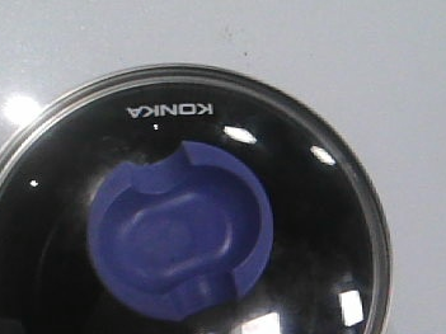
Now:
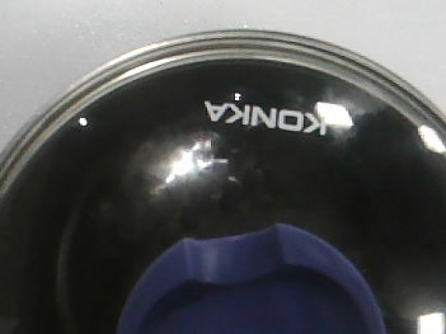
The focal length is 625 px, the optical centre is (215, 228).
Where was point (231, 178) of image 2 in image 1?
[151, 145]
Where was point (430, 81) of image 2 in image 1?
hidden
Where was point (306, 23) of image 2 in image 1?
hidden
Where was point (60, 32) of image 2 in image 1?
[14, 119]
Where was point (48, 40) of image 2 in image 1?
[6, 125]
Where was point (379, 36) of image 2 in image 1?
hidden
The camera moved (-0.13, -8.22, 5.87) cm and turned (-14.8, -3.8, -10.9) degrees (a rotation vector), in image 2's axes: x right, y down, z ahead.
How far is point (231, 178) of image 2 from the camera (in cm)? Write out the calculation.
In image 1: (151, 145)
Lens distortion: small
With the camera's turn undone = (151, 145) rotated by (14.8, 3.8, 10.9) degrees = (224, -35)
Disparity in y = -35 - 178 = -213 px
Pixels from centre = -35 - 228 = -263 px
Depth = (focal length * move down - pixels from centre * move ahead) / disparity = (625 * (-8.22) - (-263) * 5.87) / (-213) = (-5137.5 - (-1543.81)) / (-213) = -3593.69 / (-213) = 16.9 cm
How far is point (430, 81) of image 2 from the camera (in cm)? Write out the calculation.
In image 1: hidden, so can't triangulate
Depth ~ 26.9 cm
